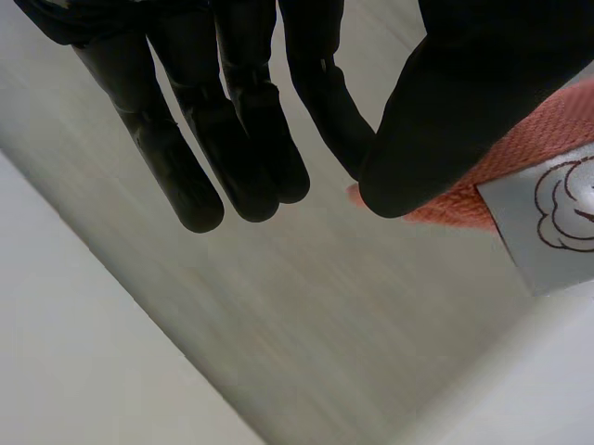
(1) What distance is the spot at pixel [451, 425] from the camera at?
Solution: 0.48 meters.
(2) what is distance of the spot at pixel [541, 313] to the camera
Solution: 0.51 meters.
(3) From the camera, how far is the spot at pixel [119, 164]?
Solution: 0.57 meters.
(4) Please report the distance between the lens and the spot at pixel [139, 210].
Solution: 0.56 meters.
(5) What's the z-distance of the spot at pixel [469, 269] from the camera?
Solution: 0.52 meters.
